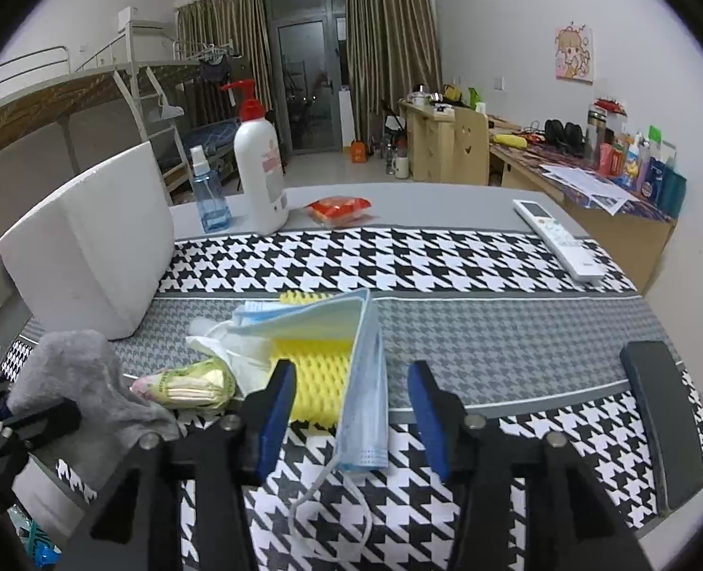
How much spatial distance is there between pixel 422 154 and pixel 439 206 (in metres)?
2.240

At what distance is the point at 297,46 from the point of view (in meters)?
2.708

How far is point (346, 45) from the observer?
2604mm

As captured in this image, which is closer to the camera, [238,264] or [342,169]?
[238,264]

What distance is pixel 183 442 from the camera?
0.065 meters

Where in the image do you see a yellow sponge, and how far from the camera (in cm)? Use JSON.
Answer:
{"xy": [321, 372], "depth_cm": 17.0}

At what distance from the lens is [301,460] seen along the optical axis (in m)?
0.145

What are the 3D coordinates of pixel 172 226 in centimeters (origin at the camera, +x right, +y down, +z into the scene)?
(-24.1, -8.2, 33.2)

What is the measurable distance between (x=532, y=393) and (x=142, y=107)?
2.430m

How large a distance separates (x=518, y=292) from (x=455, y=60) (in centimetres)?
318.0

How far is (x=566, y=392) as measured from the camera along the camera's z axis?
15.8cm

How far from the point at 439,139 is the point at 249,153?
154.0 cm

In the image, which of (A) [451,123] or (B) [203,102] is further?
(B) [203,102]

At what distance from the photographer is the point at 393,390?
0.181 m

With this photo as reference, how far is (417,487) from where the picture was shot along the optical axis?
12.8 centimetres

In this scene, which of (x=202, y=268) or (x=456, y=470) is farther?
(x=202, y=268)

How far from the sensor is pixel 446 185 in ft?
1.501

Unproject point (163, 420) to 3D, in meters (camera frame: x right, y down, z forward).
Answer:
(-0.118, 0.083, 0.138)
